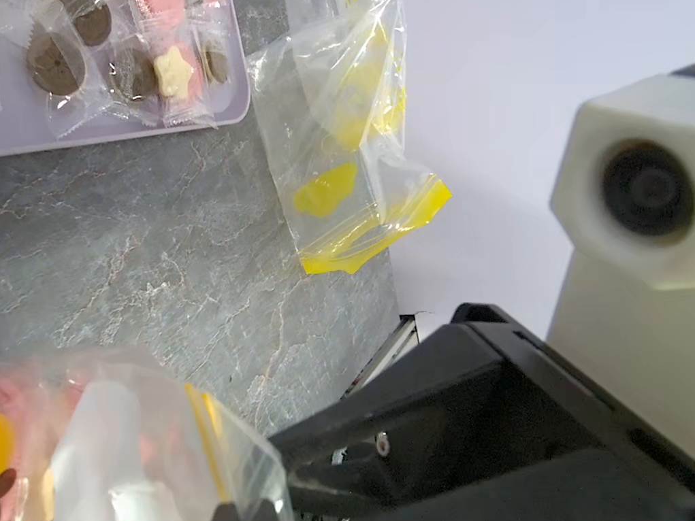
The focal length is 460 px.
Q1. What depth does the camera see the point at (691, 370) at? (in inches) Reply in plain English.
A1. The point at (691, 370) has a depth from the camera of 4.7 inches.

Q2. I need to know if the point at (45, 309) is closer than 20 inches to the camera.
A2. Yes

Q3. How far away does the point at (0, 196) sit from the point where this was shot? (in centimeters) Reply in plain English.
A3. The point at (0, 196) sits 19.9 centimeters from the camera.

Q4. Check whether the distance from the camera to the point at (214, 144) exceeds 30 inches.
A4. No

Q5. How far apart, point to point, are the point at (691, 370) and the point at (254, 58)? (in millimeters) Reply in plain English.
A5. Straight-line distance, the point at (691, 370) to the point at (254, 58): 358 millimeters.

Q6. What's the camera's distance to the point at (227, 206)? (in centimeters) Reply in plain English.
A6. From the viewpoint of this photo, the point at (227, 206) is 36.8 centimeters away.

